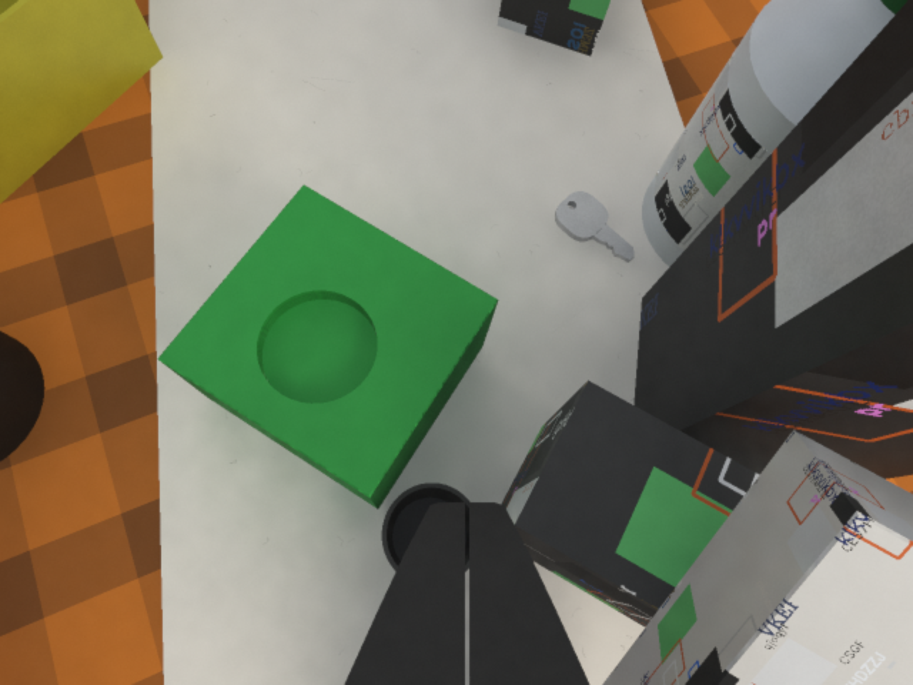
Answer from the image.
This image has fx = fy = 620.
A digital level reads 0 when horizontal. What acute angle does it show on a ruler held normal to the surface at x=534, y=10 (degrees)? 0
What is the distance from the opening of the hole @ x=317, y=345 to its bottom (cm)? 0.7
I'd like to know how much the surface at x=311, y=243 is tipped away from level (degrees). 0
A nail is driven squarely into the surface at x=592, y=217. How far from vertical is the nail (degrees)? 0
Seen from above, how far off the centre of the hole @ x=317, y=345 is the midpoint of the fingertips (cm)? 6.6
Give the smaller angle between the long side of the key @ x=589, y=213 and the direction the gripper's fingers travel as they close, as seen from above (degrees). 44
